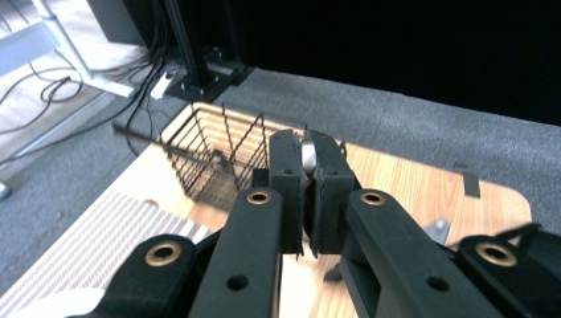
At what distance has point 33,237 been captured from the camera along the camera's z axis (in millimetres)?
1113

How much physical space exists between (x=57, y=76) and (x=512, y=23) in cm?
236.1

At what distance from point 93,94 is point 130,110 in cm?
32.2

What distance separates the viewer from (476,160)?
4.140 ft

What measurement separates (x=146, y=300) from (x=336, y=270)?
328 mm

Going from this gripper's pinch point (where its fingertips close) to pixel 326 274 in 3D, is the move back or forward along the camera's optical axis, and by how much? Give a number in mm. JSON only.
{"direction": "forward", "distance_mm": 235}

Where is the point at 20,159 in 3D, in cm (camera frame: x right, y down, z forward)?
(-126.5, 0.2, 138.5)

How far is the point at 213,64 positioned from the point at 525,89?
1.578 meters

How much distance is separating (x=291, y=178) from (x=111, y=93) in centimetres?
192.6

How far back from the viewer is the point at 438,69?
42.89 inches

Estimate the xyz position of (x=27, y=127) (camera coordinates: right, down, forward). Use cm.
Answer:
(-136.4, -16.9, 153.2)

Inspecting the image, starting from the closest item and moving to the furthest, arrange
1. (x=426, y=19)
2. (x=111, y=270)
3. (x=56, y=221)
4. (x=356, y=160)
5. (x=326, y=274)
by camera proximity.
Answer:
(x=326, y=274), (x=111, y=270), (x=356, y=160), (x=426, y=19), (x=56, y=221)

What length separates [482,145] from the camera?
4.325 feet

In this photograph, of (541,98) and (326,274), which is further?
(541,98)

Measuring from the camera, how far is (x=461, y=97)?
1.136 m

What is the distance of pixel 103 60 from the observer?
1921 millimetres

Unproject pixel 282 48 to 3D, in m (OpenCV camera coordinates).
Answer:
(0.008, -0.509, 1.317)

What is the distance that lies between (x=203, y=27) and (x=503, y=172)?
1585 millimetres

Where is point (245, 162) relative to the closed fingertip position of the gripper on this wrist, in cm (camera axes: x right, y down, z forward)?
(-6.8, 0.3, 35.9)

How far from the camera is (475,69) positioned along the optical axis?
103.4 cm

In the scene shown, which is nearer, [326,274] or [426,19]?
[326,274]

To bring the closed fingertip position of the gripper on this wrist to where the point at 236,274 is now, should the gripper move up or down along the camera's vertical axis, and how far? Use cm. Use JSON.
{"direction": "down", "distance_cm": 1.8}

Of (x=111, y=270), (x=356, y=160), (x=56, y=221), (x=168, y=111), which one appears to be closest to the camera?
(x=111, y=270)

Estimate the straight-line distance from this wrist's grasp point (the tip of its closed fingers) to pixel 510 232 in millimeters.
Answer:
380

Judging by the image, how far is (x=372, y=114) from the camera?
148.4 cm

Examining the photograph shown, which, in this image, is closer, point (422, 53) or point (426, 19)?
point (426, 19)

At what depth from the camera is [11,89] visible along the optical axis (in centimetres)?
176.5
